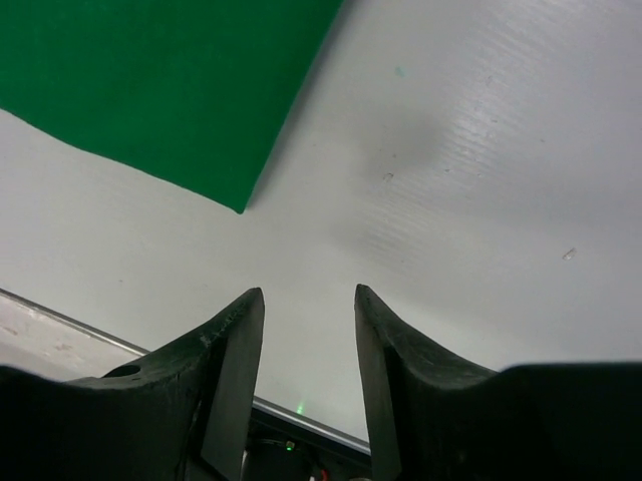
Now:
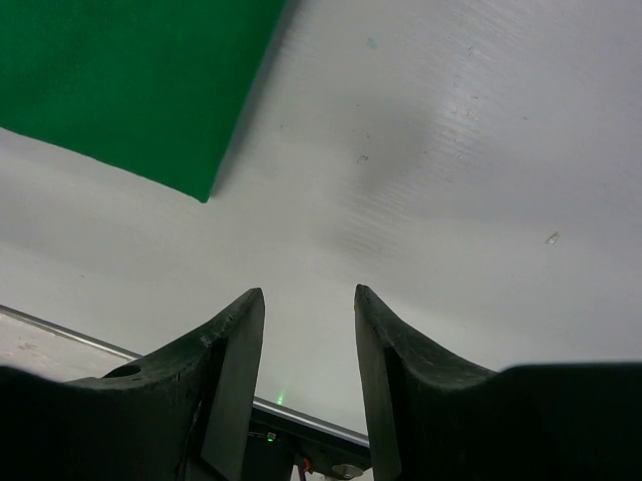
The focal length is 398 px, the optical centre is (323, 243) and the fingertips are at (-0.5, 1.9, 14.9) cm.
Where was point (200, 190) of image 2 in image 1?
[237, 202]
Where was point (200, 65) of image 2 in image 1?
[245, 91]
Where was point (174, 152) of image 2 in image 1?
[216, 167]
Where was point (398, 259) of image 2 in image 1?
[416, 268]
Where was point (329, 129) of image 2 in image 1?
[358, 148]
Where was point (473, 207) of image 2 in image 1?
[491, 222]
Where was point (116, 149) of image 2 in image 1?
[165, 164]
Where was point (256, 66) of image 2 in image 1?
[296, 92]
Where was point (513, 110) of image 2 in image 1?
[530, 133]
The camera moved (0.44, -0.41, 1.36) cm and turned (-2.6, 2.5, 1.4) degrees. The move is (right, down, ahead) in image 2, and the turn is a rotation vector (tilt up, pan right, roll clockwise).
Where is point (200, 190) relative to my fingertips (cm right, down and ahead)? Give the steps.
Match in image 1: (237, 202)
Lens distortion: small
Without the rotation = (237, 202) rotated by (2.6, -2.5, -1.4) degrees = (217, 185)
Parallax in x = 217 − 200 = 17 px
Pixels from centre = 217 − 323 = -106 px
Depth = (focal length × move right − pixels from centre × move ahead) / parallax = (398 × 0.44 − (-106) × 1.36) / 17 = (175.12 − (-144.16)) / 17 = 319.28 / 17 = 18.8 cm
Right of the camera = (x − centre x) × depth / focal length = (200 − 323) × 18.8 / 398 = -5.8 cm
Down from the camera = (y − centre y) × depth / focal length = (190 − 243) × 18.8 / 398 = -2.5 cm
Offset = (right, down, depth) − fingertips = (-5.8, -2.5, 18.8) − (-0.5, 1.9, 14.9) = (-5.3, -4.4, 3.9) cm
Between the fingers? no
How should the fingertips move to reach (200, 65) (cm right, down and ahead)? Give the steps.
Match in image 1: (245, 91)
Lens distortion: small
Without the rotation = (245, 91) rotated by (2.6, -2.5, -1.4) degrees = (221, 71)
Parallax in x = 221 − 200 = 21 px
Pixels from centre = 221 − 323 = -102 px
Depth = (focal length × move right − pixels from centre × move ahead) / parallax = (398 × 0.44 − (-102) × 1.36) / 21 = (175.12 − (-138.72)) / 21 = 313.84 / 21 = 14.9 cm
Right of the camera = (x − centre x) × depth / focal length = (200 − 323) × 14.9 / 398 = -4.6 cm
Down from the camera = (y − centre y) × depth / focal length = (65 − 243) × 14.9 / 398 = -6.7 cm
Offset = (right, down, depth) − fingertips = (-4.6, -6.7, 14.9) − (-0.5, 1.9, 14.9) = (-4.1, -8.6, 0.0) cm
Between the fingers? no
